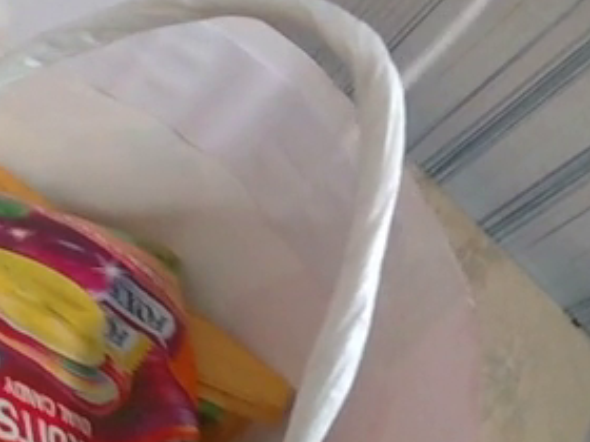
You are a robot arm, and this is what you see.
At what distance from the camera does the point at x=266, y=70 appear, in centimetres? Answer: Somewhere near 26.0 centimetres.
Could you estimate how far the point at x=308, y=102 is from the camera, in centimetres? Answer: The camera is 26.2 centimetres from the point at x=308, y=102.
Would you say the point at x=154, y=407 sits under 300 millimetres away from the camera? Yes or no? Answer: yes
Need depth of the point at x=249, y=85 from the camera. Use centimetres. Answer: It's roughly 26.4 centimetres from the lens.
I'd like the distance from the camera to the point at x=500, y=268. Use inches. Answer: Looks like 26.5 inches.
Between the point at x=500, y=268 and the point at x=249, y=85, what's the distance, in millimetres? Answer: Best guess: 455 millimetres.
